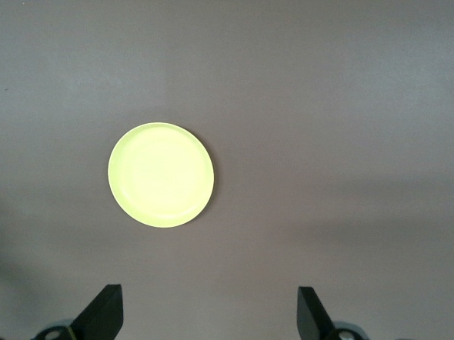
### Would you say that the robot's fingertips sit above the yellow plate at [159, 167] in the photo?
nope

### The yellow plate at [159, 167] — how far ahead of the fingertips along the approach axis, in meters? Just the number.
0.372

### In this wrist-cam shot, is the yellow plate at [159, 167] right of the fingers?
nope

